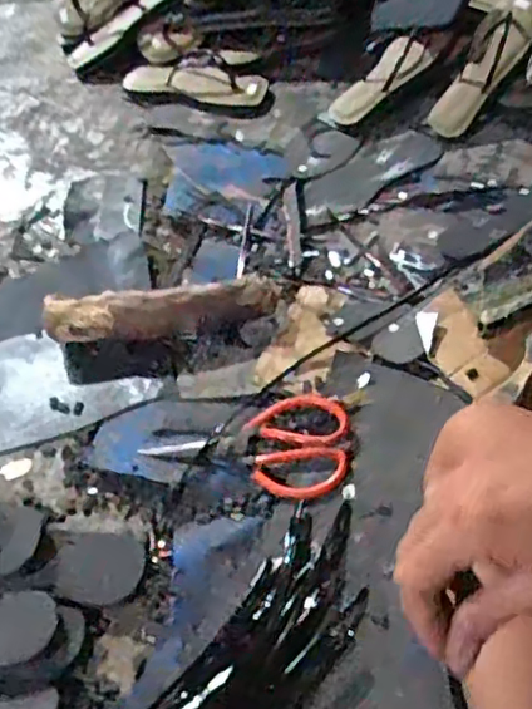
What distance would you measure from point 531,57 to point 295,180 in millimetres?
346

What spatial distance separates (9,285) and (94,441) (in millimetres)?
306

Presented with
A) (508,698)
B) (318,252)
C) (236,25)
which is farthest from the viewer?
(236,25)

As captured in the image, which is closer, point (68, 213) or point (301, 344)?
point (301, 344)

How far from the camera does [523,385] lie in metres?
0.622

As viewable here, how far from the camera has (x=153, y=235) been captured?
103.0 cm

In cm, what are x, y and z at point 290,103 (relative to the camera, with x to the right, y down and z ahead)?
(4.2, -38.0, 117.8)

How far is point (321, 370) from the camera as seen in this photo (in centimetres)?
80.7

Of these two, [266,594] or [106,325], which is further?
[106,325]

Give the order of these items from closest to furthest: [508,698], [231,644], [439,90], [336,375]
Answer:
[508,698] < [231,644] < [336,375] < [439,90]

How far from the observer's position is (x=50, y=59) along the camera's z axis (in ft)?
4.466

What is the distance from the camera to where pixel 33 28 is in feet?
4.751

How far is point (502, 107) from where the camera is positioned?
1034 millimetres

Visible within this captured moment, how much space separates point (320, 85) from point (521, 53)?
31.1 centimetres

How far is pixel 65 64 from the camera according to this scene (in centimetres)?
133.4

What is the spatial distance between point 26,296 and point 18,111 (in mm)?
434

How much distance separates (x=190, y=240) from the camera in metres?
1.005

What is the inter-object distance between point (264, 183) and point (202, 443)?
0.439 m

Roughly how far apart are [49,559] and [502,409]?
43.7 centimetres

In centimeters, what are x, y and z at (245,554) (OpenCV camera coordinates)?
(-1.7, 18.5, 69.2)

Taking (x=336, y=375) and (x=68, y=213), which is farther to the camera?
(x=68, y=213)

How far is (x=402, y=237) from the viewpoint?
94.7 cm

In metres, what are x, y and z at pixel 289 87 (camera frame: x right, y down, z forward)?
(0.041, -0.409, 1.192)
